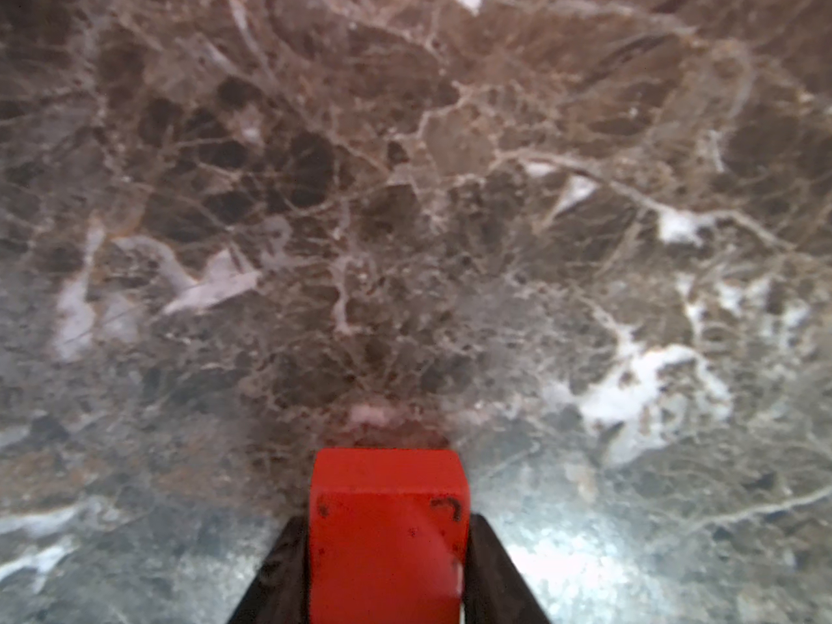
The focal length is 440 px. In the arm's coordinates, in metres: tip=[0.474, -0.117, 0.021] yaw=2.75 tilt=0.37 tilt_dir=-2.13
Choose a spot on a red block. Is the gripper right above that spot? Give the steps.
Red block: at (387, 554)
Going straight down, the gripper lands at: (386, 538)
Offset right in the image ~ 0.000 m
Offset up in the image ~ 0.006 m (measured parallel to the ground, though from here the point appears below the landing spot)
Image right, in the arm's axes = (cos(yaw), sin(yaw)) = (cos(2.75), sin(2.75)) = (-0.924, 0.382)
Image up, in the arm's axes = (-sin(yaw), cos(yaw)) = (-0.382, -0.924)
Move = offset right * image right + offset up * image up = 0.000 * (-0.924, 0.382) + 0.006 * (-0.382, -0.924) = (-0.002, -0.006) m
Target = tip + move = (0.474, -0.117) + (-0.002, -0.006) = (0.472, -0.123) m
Length of the move = sqrt((-0.002)**2 + (-0.006)**2) = 0.006 m
Lined up (within 0.02 m)? 0.006 < 0.02, so yes
